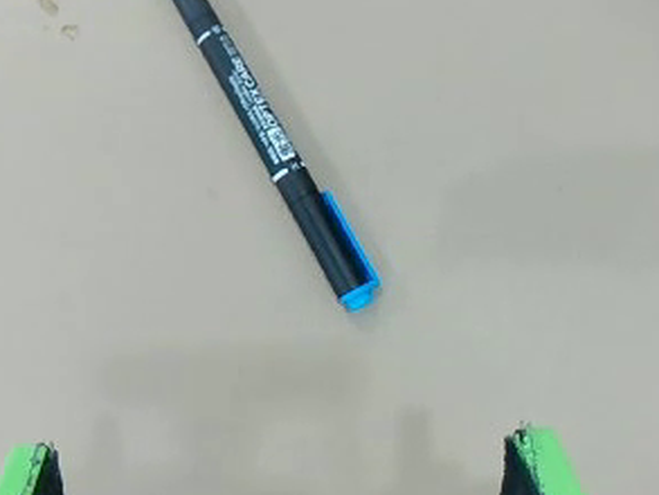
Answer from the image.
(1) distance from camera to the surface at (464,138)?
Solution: 25.0 cm.
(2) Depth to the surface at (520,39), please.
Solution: 25.2 cm.
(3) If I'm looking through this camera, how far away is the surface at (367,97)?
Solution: 25.2 cm.
